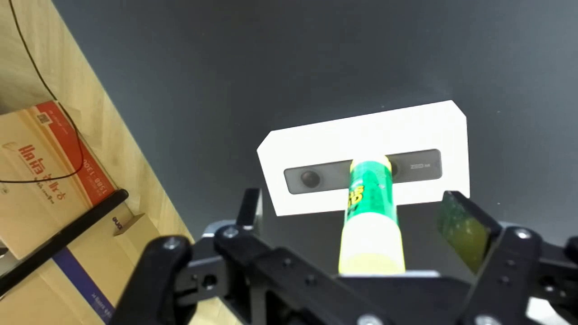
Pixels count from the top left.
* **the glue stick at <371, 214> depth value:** 18 cm.
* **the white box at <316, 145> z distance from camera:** 27 cm.
